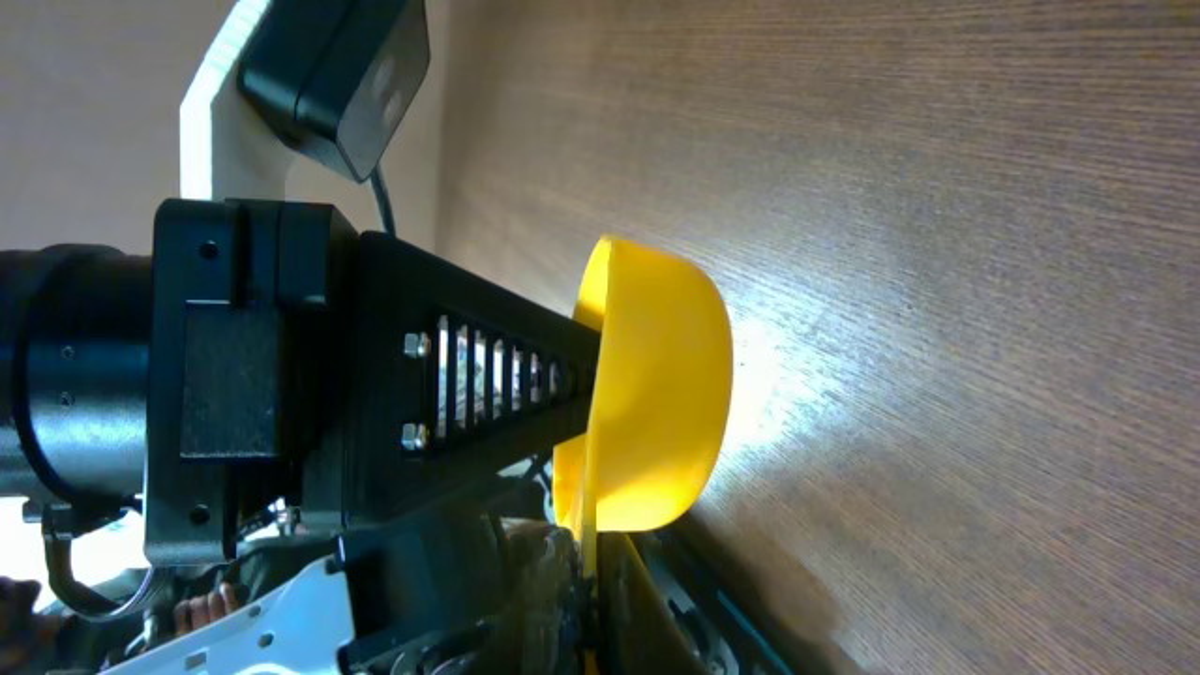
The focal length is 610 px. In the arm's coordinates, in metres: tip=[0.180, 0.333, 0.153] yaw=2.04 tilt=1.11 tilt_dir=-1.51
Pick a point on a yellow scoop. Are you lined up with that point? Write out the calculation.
Yellow scoop: pixel (634, 467)
Going straight down, the gripper lands at: (1096, 443)
Gap right in the picture ~ -0.021 m
Gap up in the picture ~ 0.006 m, after correcting for the viewing angle (in raw pixels, the point is below the landing spot)
Picture right, in the arm's axes = (cos(yaw), sin(yaw)) = (cos(2.04), sin(2.04)) = (-0.452, 0.892)
Picture up, in the arm's axes = (-sin(yaw), cos(yaw)) = (-0.892, -0.452)
Move = gap right * picture right + gap up * picture up = -0.021 * (-0.452, 0.892) + 0.006 * (-0.892, -0.452) = (0.004, -0.021) m
New position = tip + move = (0.180, 0.333) + (0.004, -0.021) = (0.184, 0.312) m
Distance to move = sqrt(0.004**2 + (-0.021)**2) = 0.021 m
Lined up (within 0.02 m)? 0.021 >= 0.02, so no
